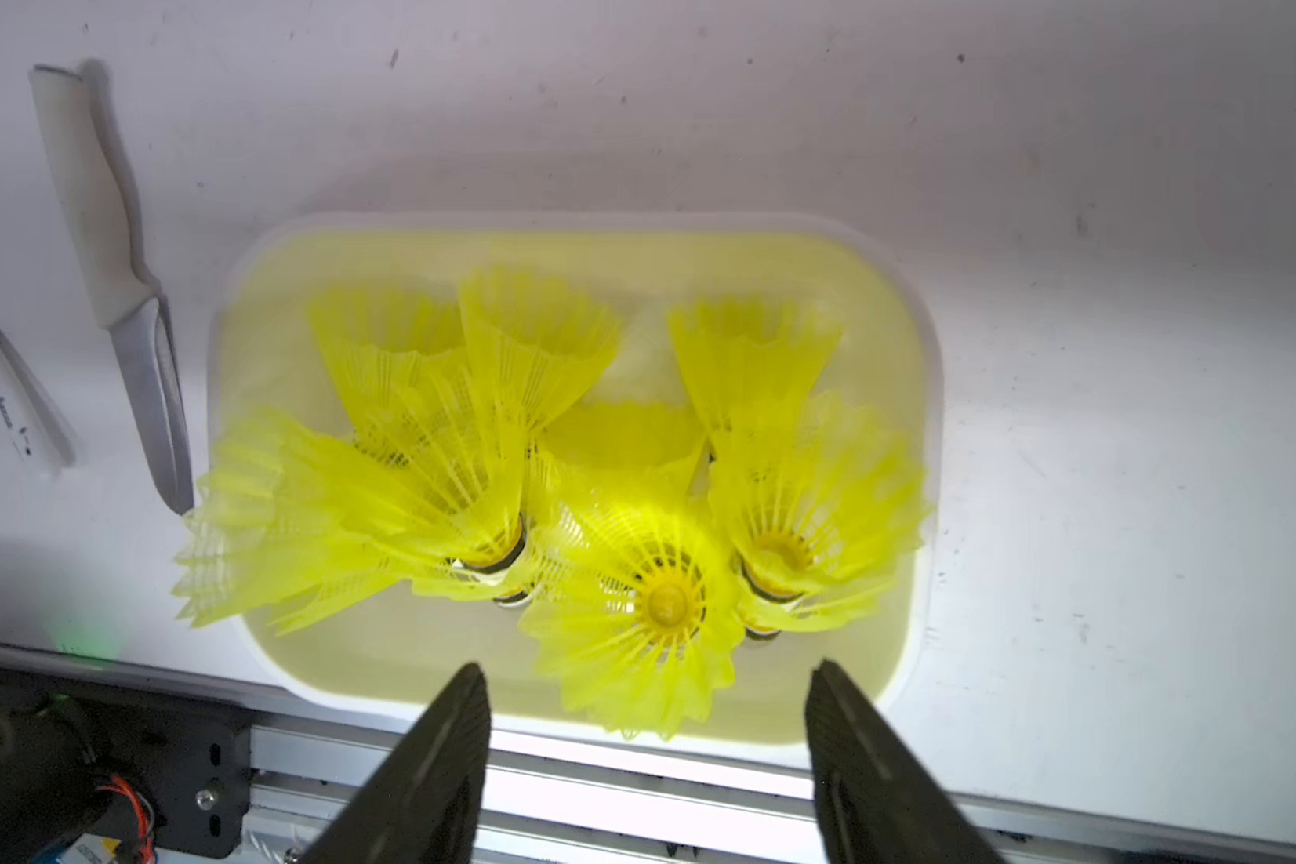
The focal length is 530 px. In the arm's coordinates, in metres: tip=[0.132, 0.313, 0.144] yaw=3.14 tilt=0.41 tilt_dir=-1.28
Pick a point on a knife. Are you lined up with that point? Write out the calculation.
Knife: at (110, 249)
Where the gripper would land: (669, 549)
Gap right in the picture ≈ -0.266 m
Gap up in the picture ≈ 0.101 m
Picture right, in the arm's axes = (cos(yaw), sin(yaw)) = (cos(3.14), sin(3.14)) = (-1.000, 0.002)
Picture up, in the arm's axes = (-sin(yaw), cos(yaw)) = (-0.002, -1.000)
Move = gap right × picture right + gap up × picture up = -0.266 × (-1.000, 0.002) + 0.101 × (-0.002, -1.000) = (0.266, -0.102) m
New position = tip + move = (0.132, 0.313) + (0.266, -0.102) = (0.398, 0.211) m
Length of the move = √(0.266² + (-0.102)²) = 0.285 m
Lined up (within 0.02 m)? 0.285 ≥ 0.02, so no
